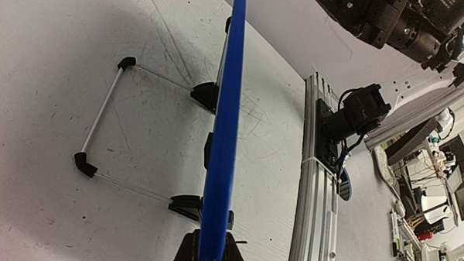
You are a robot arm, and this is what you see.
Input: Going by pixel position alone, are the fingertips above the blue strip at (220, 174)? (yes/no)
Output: no
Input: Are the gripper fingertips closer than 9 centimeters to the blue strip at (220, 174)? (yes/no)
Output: yes
